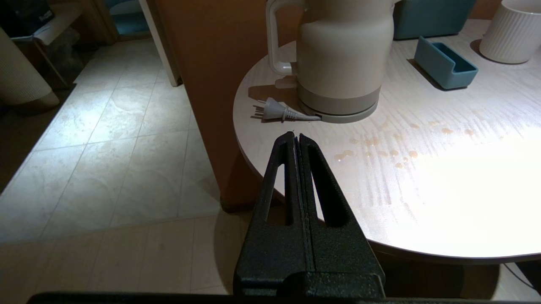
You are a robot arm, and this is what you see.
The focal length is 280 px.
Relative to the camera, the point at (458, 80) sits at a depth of nineteen inches.
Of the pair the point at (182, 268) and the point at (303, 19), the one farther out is the point at (182, 268).
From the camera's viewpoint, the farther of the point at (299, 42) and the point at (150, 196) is the point at (150, 196).
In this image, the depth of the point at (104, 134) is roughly sixty-six inches.
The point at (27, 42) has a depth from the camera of seventy-one inches.
